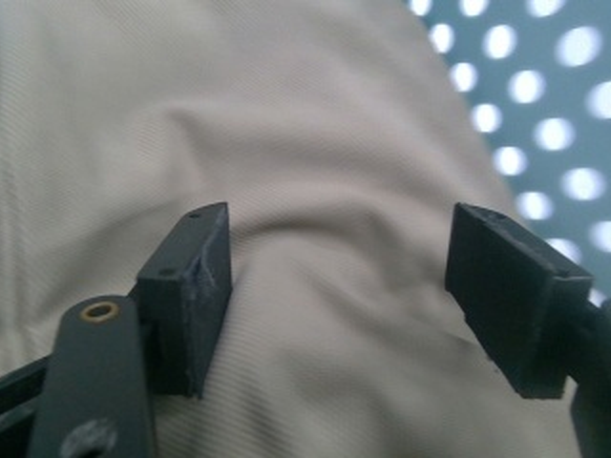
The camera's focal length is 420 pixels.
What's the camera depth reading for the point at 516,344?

Roughly 76mm.

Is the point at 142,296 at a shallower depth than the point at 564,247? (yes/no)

Yes.

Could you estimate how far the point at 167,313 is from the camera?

Depth: 69mm.

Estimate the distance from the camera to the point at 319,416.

Roughly 91mm from the viewpoint.

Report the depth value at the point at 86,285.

About 110mm.

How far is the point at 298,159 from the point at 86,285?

My estimate is 77mm.

